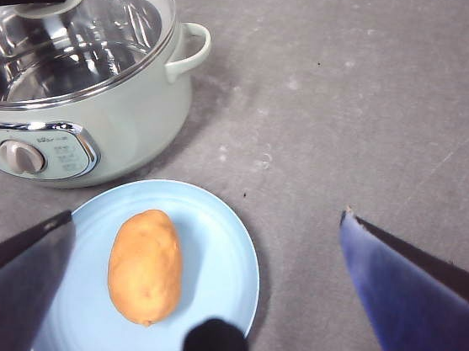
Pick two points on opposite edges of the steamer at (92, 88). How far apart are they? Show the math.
Physical size ≈ 17.8 cm
Edges: (41, 7), (140, 165)
Size in pixels = √((140 - 41)² + (165 - 7)²) = 186 px
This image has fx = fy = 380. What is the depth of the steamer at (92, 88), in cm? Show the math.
Distance from the camera = focal length × physical size / size in pixels = 380 × 17.8 / 186 = 36.4 cm
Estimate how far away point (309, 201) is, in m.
0.391
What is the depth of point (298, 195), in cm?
39.7
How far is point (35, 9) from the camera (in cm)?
35.8
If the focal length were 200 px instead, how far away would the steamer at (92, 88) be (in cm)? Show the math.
Distance from the camera = focal length × physical size / size in pixels = 200 × 17.8 / 186 = 19.1 cm
